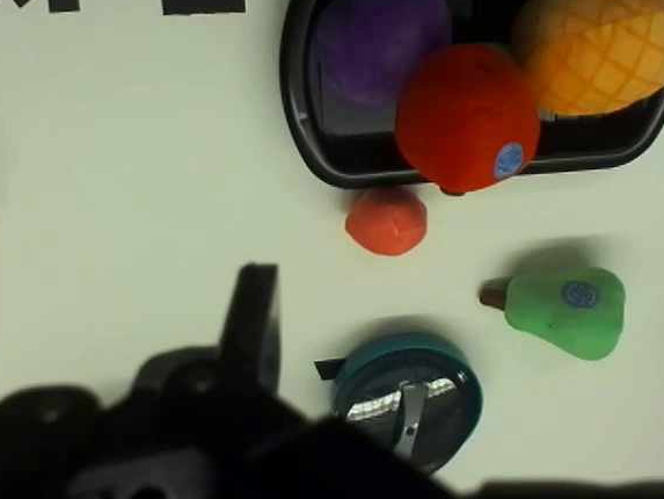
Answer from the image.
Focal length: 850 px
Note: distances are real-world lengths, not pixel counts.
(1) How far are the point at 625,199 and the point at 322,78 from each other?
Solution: Somewhere around 24.7 cm.
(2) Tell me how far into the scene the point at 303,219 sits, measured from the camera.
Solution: The camera is 58.7 cm from the point at 303,219.
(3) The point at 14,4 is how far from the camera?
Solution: Estimated at 49.3 cm.
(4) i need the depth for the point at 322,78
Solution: Depth: 50.6 cm.
